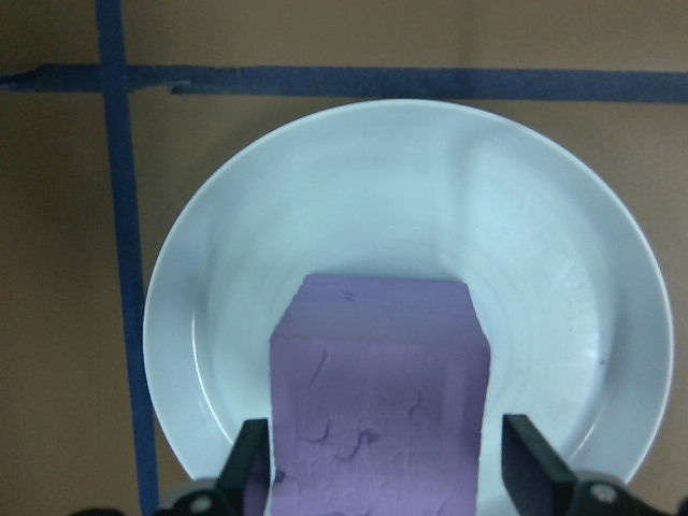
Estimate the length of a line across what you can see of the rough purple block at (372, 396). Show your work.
True size ≈ 5.7 cm
Edge pixels: (271, 394), (484, 399)
Size in the image = sqrt((484 - 271)^2 + (399 - 394)^2) = 213 px
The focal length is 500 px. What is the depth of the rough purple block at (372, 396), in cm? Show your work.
Distance = focal length * true size / size in the image = 500 * 5.7 / 213 = 13.4 cm
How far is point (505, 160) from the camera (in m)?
0.17
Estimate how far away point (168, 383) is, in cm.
19.7
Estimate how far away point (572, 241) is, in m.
0.18
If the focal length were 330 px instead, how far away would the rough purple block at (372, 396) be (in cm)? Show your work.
Distance = focal length * true size / size in the image = 330 * 5.7 / 213 = 8.8 cm
